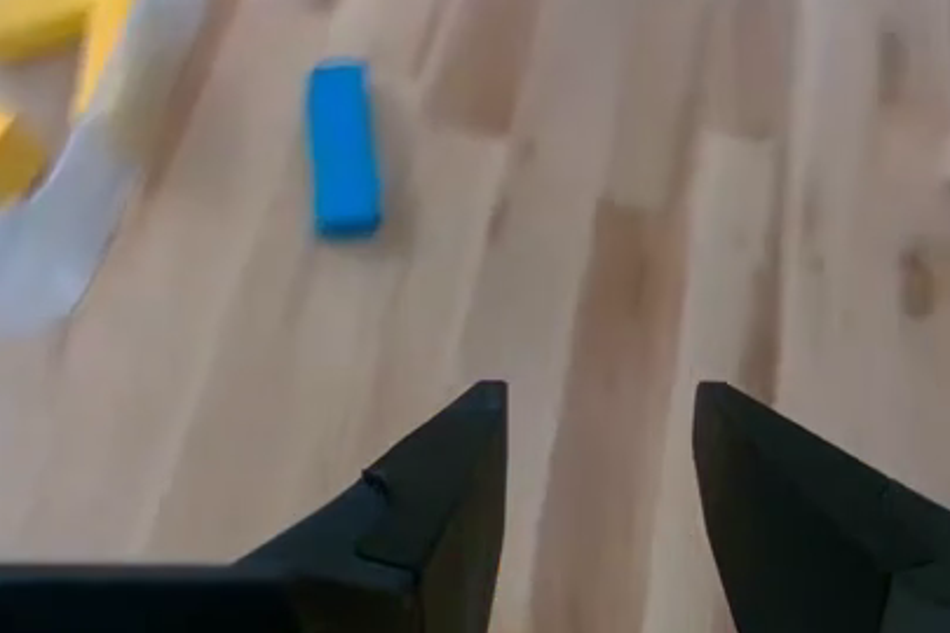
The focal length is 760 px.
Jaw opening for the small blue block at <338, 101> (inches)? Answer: Approximately 1.0 in
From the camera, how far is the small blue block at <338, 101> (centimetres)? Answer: Approximately 31.9 cm
